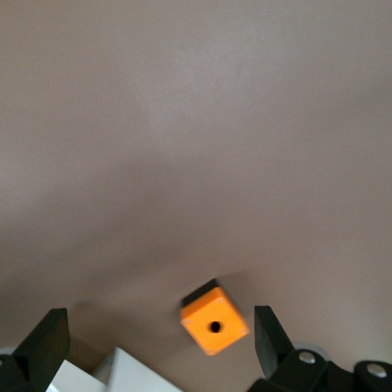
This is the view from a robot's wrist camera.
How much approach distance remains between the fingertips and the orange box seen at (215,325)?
About 31.5 cm
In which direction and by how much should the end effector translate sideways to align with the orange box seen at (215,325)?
Right 6.5 cm
